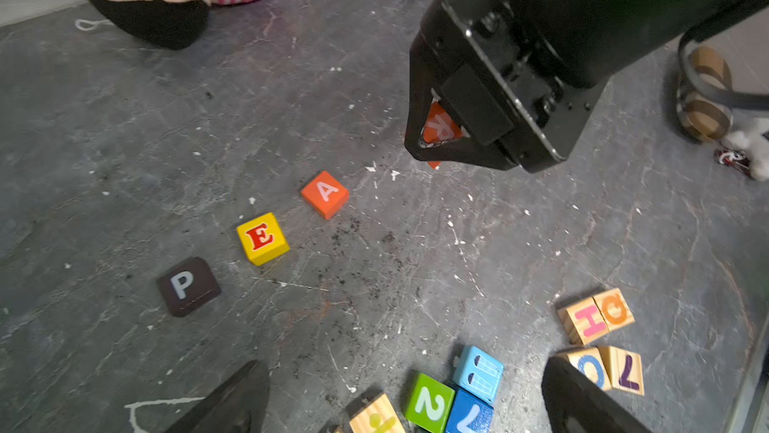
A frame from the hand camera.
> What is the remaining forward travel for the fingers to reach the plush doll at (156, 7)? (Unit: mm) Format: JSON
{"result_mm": 240}
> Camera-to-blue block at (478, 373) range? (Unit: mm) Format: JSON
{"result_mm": 213}
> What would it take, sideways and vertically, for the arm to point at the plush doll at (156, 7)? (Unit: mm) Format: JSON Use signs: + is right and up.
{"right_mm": -221, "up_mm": 130}
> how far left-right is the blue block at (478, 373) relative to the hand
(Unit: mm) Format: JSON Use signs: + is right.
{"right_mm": 55}
